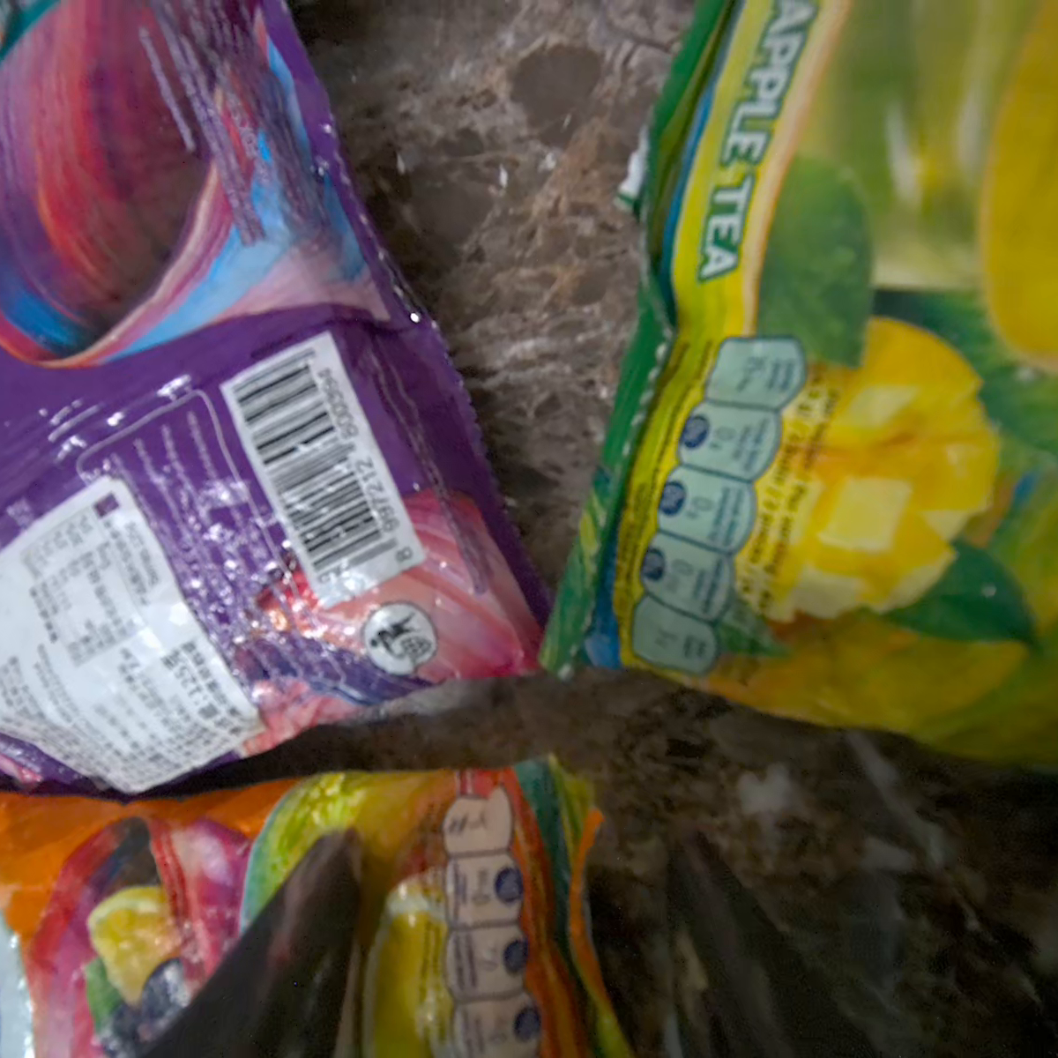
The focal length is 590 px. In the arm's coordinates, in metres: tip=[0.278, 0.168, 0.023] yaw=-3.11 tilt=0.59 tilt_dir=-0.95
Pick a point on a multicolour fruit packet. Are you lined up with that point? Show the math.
Multicolour fruit packet: pixel (214, 870)
Going straight down, the gripper lands at: (505, 861)
Error right in the image ≈ -0.052 m
Error up in the image ≈ -0.006 m
Image right, in the arm's axes = (cos(yaw), sin(yaw)) = (cos(-3.11), sin(-3.11)) = (-1.000, -0.032)
Image up, in the arm's axes = (-sin(yaw), cos(yaw)) = (0.032, -1.000)
Move = error right × image right + error up × image up = -0.052 × (-1.000, -0.032) + (-0.006) × (0.032, -1.000) = (0.052, 0.008) m
Goal = tip + move = (0.278, 0.168) + (0.052, 0.008) = (0.330, 0.176) m
Distance to move = √(0.052² + 0.008²) = 0.053 m
Lined up (within 0.02 m)? 0.053 ≥ 0.02, so no
